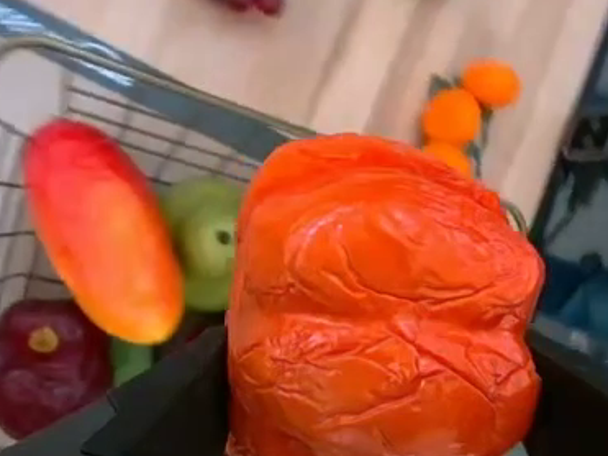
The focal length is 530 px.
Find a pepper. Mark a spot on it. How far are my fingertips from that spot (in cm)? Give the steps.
Where the fingertips would meet: at (369, 348), depth ≈ 11.0 cm
Pepper: at (374, 333), depth ≈ 8.2 cm
Forward = object depth − fingertip depth = 8.2 − 11.0 = -2.8 cm
Right of the fingertips ≈ -0.2 cm
Down from the fingertips ≈ -0.7 cm
Total distance = √(forward² + right² + down²) = √((-2.8)² + (-0.2)² + (-0.7)²) = 2.9 cm
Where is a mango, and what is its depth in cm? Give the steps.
Location: (105, 227)
Edge pixels: (49, 124), (162, 342)
Size in the image = √((162 − 49)² + (342 − 124)²) = 246 px
Actual size ≈ 11.8 cm
Distance = focal length × actual size / size in the image = 530 × 11.8 / 246 = 25.4 cm
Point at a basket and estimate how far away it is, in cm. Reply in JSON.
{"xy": [7, 120], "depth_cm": 30.2}
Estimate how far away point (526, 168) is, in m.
0.464
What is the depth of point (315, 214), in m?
0.086
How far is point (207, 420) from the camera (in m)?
0.083
